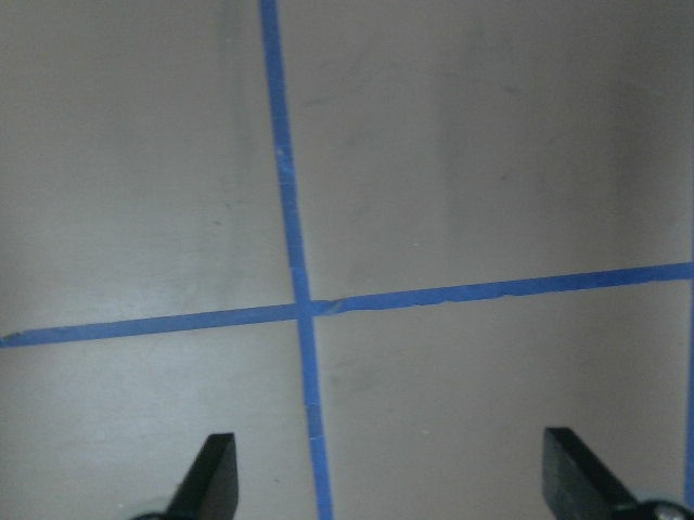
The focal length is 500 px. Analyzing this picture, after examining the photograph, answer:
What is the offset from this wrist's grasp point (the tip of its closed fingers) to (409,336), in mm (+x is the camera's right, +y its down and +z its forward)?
(26, -9, 158)

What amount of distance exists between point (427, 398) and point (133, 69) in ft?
0.874

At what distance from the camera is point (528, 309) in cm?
31.5

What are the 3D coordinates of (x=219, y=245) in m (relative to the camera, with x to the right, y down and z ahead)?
(-0.079, -0.009, 0.307)

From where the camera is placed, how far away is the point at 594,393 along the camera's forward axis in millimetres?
326

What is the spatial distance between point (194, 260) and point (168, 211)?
33 mm

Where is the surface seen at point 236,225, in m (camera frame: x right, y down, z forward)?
(-0.068, -0.021, 0.305)

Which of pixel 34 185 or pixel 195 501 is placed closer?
pixel 195 501

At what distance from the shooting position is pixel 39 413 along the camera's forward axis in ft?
1.077

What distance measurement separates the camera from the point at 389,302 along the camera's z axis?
12.36 inches

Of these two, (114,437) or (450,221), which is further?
(114,437)

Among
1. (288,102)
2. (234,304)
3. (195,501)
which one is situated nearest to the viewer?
(195,501)

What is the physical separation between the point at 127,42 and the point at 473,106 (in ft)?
0.657

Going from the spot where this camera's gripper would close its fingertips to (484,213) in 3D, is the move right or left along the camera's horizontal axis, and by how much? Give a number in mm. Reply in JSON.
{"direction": "right", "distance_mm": 69}

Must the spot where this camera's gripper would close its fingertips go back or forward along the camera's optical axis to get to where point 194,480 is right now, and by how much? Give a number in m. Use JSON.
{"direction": "back", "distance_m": 0.042}

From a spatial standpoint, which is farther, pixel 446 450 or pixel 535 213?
pixel 446 450

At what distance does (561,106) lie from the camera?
0.292 m

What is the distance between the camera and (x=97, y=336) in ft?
1.043

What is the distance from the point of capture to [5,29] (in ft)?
0.928

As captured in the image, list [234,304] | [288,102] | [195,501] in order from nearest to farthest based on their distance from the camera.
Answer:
[195,501] < [288,102] < [234,304]

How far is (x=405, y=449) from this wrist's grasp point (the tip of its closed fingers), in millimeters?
187

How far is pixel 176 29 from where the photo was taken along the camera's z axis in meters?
0.283

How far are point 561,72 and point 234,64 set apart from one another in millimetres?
186

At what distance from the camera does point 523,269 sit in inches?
12.20

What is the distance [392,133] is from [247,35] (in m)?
0.098

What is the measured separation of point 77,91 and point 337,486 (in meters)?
0.295

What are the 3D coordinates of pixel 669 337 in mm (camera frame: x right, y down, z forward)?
(203, 49, 319)
